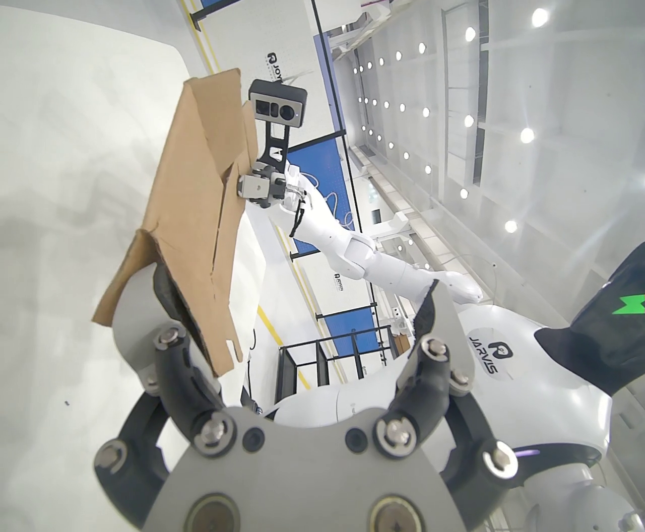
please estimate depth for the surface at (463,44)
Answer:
Around 3.15 metres
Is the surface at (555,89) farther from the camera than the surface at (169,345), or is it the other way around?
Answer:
The surface at (555,89)
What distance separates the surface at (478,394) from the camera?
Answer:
Around 0.37 metres
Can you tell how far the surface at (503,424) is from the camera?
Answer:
Around 0.34 metres
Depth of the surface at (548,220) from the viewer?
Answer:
Around 2.91 metres
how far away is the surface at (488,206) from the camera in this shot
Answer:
Around 3.83 metres
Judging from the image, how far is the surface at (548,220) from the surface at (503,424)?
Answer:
Around 3.90 metres
